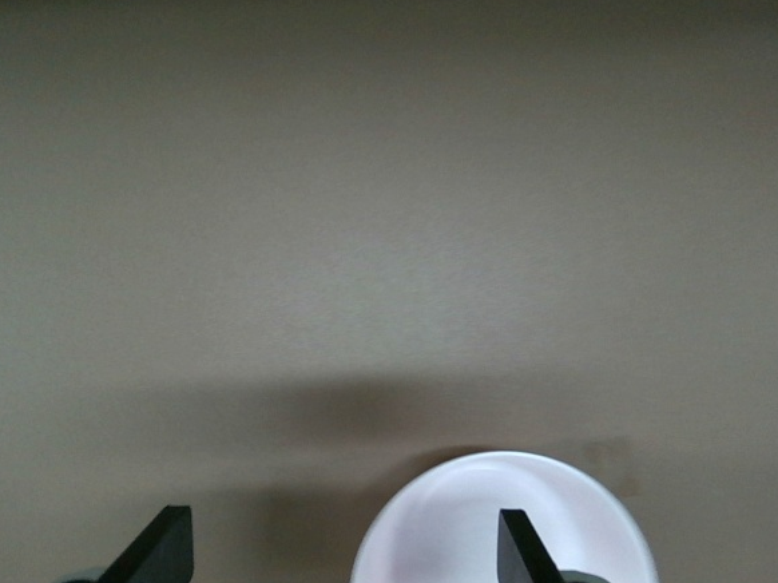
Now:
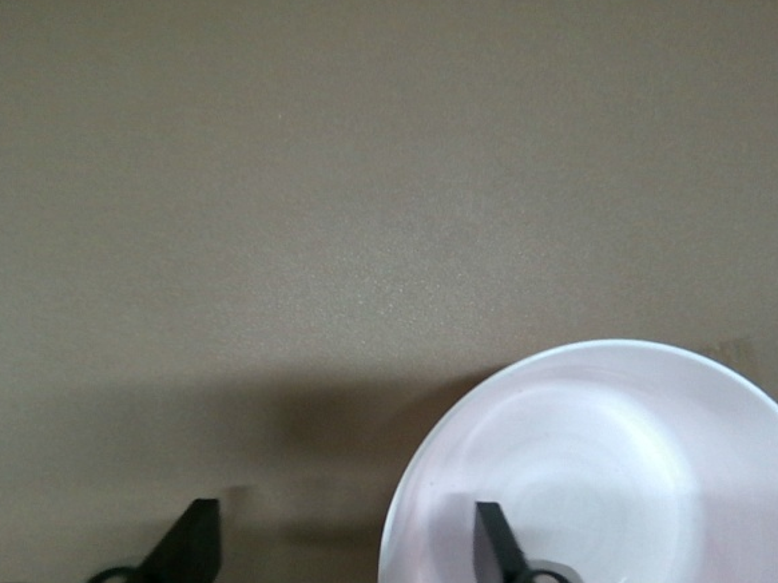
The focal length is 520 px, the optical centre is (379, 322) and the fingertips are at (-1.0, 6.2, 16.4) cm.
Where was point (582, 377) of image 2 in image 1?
[511, 463]
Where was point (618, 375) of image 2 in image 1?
[536, 470]
